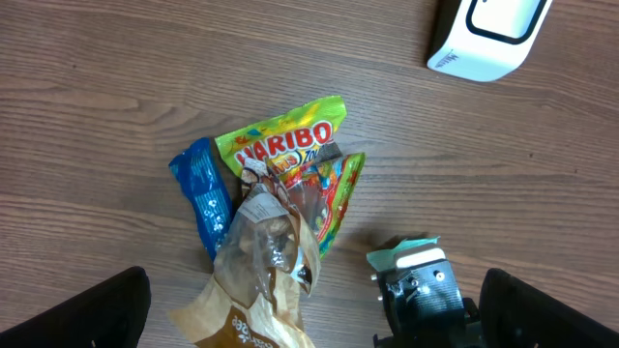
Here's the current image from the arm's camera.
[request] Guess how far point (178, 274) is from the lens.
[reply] It's about 35.5cm away.
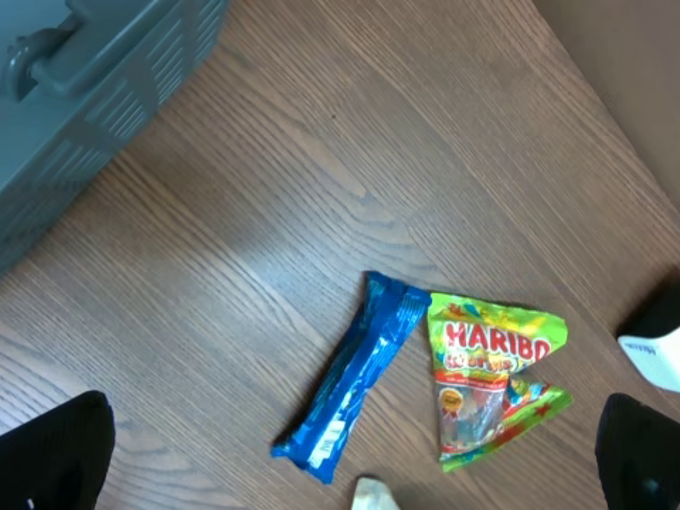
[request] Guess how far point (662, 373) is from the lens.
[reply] It's about 48.4cm away.
